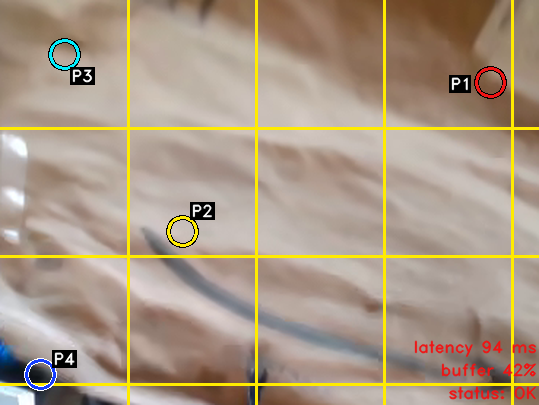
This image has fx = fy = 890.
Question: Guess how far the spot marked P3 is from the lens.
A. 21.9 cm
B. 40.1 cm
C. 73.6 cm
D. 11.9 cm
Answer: B

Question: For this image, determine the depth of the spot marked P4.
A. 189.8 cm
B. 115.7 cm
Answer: A

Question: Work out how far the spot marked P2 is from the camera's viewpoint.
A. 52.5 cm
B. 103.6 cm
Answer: A

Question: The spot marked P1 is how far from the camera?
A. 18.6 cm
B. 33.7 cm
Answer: B

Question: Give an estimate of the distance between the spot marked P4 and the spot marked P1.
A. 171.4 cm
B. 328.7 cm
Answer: A

